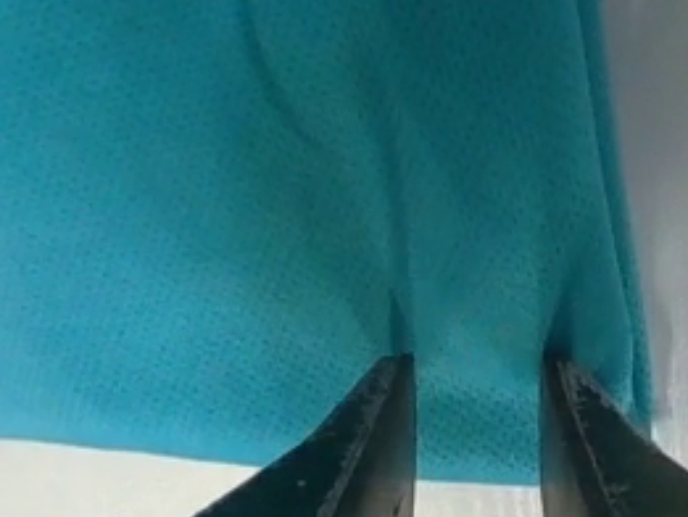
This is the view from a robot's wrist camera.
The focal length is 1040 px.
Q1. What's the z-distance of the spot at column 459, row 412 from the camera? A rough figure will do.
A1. 17 cm

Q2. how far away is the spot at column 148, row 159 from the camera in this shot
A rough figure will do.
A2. 17 cm

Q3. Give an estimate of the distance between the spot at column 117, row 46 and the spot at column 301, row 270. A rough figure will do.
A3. 5 cm

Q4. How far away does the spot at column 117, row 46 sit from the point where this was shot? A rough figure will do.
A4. 17 cm

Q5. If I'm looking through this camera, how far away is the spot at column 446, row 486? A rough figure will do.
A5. 20 cm

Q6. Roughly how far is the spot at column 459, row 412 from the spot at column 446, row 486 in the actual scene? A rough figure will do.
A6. 4 cm

